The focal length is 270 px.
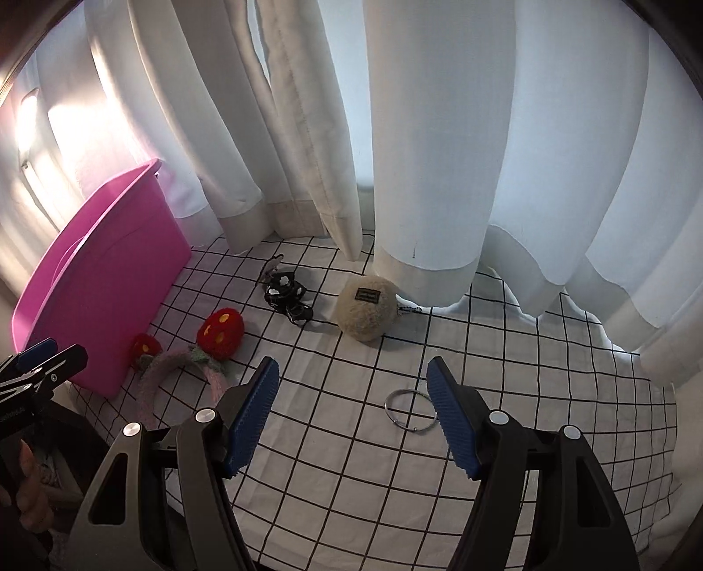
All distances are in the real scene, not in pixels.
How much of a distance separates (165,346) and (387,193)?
13.97 inches

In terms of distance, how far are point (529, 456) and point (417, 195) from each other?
0.206 meters

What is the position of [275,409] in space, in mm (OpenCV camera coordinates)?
(-82, 116, 262)

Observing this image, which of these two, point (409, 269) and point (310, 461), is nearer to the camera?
point (310, 461)

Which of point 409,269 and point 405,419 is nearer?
point 405,419

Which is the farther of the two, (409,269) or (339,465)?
(409,269)

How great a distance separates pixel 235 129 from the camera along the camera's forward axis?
0.861 feet

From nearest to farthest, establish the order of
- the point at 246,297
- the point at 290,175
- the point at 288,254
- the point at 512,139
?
the point at 512,139, the point at 290,175, the point at 246,297, the point at 288,254

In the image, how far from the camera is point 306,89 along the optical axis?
0.618 feet

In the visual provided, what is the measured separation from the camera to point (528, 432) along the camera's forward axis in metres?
0.067

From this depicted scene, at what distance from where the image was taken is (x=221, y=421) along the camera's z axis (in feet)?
0.234

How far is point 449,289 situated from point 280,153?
0.258 m

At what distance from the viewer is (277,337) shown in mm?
312

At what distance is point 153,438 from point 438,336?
0.921 feet

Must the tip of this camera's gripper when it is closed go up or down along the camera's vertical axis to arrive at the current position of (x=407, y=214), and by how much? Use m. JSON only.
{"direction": "up", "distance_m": 0.114}

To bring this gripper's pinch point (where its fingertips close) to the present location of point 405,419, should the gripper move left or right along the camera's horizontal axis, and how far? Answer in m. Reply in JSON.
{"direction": "right", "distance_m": 0.051}

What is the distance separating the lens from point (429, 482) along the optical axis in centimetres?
20.6

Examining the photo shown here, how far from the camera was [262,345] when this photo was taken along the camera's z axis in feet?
1.014

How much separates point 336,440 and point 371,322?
12.4 cm

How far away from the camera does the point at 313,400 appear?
0.872 ft

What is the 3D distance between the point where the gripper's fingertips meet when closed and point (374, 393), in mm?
150

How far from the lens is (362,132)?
0.272m

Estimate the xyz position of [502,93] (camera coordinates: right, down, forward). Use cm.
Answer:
(11.0, -15.1, 13.3)

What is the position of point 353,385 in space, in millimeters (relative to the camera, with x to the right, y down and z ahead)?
(0, 90, 272)

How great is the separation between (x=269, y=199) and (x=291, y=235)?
0.071 m

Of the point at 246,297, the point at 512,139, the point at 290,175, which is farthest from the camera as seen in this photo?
the point at 246,297

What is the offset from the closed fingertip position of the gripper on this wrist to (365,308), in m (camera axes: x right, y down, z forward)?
(0.012, -0.027, 0.147)
